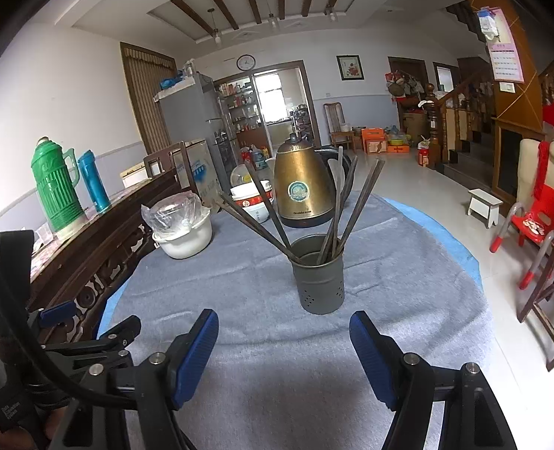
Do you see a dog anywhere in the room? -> No, there's no dog in view.
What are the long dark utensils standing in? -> They are standing in a dark grey pot on the grey-covered surface.
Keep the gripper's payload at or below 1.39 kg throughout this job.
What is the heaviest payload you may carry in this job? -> The payload limit is 1.39 kg.
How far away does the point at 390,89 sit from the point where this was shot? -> Maybe 371.6 cm.
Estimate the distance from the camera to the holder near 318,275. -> Roughly 29.4 cm.
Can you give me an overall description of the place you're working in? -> It is a bright, home-like room with white walls, exposed ceiling beams and a wooden staircase on the right. In front of you is a surface with a grey cover, with several household objects on and around it. Black gripper parts show along the bottom of the view.
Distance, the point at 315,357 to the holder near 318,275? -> It's about 11.3 cm.
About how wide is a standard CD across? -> About 12 centimetres.
